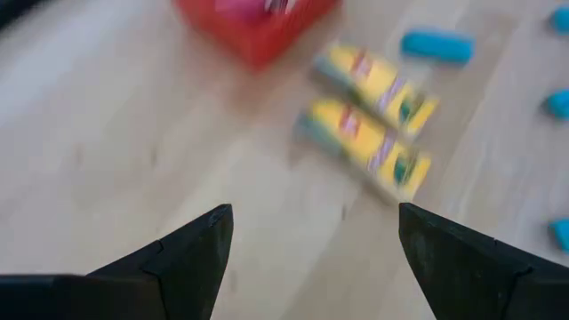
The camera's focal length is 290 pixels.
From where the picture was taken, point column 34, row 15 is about 9.2 in away.
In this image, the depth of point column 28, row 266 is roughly 6.8 in.
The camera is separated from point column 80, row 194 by 7.4 in.
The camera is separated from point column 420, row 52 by 9.5 in.
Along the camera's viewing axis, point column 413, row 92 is 8.2 in out.
